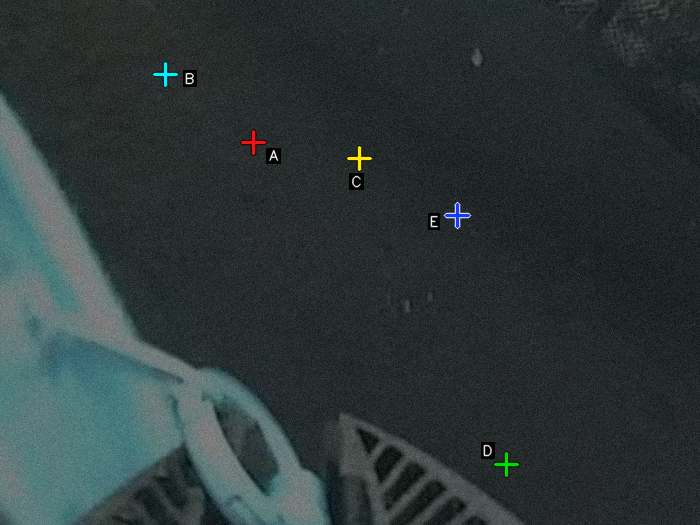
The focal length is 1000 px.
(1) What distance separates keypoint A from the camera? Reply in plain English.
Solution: The z-distance from the camera to keypoint A is 40.6 cm.
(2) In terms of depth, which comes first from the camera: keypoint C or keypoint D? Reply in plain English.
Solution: Measured from the camera, the closer of keypoint C and keypoint D is keypoint D.
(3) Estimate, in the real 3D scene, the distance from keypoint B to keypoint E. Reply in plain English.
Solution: The segment joining keypoint B and keypoint E has a length of 13.3 cm.
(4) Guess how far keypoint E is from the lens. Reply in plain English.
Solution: Measured from the camera, keypoint E is 41.9 cm away.
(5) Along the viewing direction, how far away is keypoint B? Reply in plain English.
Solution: The estimated depth of keypoint B from the camera is 41.0 cm.
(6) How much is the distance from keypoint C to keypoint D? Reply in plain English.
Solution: The direct distance between keypoint C and keypoint D works out to 14.0 cm.
